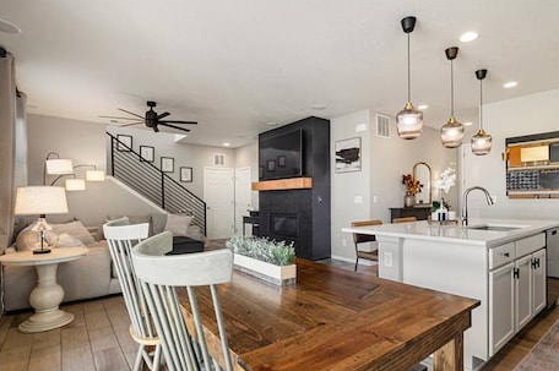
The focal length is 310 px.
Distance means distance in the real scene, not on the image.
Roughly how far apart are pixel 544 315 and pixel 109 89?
585 cm

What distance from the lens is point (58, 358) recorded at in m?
2.38

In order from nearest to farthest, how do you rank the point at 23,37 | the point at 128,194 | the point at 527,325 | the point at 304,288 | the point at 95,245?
the point at 304,288, the point at 527,325, the point at 23,37, the point at 95,245, the point at 128,194

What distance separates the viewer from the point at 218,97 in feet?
15.8

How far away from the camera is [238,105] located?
524cm

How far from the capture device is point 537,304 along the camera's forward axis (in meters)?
2.45

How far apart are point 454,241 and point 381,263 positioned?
0.68m

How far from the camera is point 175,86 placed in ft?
14.4

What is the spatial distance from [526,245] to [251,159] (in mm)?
7449

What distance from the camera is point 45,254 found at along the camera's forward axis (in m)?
3.11

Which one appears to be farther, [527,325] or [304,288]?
[527,325]

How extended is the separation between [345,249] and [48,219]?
4985 mm

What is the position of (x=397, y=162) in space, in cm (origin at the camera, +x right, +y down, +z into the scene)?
(227, -43, 570)

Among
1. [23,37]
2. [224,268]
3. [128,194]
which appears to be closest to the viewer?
[224,268]

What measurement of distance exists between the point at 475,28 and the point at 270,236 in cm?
521

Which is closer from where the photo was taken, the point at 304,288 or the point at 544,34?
the point at 304,288

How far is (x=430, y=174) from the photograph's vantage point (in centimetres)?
634

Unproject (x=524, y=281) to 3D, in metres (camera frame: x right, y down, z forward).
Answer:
(1.95, 0.76, 2.25)

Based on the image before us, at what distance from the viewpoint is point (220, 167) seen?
373 inches

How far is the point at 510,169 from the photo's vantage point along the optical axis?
14.4ft

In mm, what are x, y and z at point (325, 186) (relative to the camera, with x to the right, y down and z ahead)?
(911, 40, 5897)

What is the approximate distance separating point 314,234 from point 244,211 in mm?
4354

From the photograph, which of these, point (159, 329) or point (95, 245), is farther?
point (95, 245)
